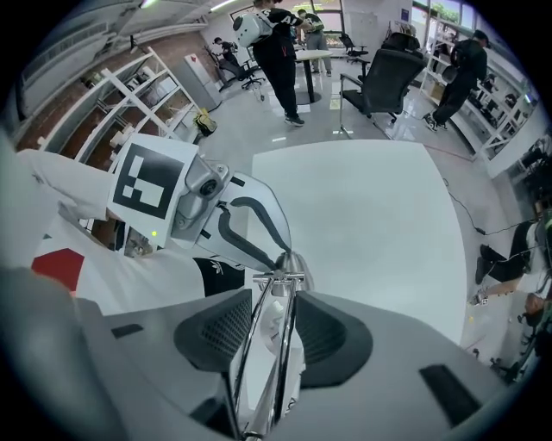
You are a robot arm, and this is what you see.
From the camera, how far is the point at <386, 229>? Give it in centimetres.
Approx. 26.4 cm

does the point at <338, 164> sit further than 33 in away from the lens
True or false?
False

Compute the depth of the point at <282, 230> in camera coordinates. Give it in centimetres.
Approx. 14.8 cm

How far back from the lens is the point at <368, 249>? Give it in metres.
Approx. 0.265 m

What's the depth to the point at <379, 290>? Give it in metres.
Approx. 0.230 m

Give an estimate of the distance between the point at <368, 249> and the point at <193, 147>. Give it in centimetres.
Approx. 36.3 cm

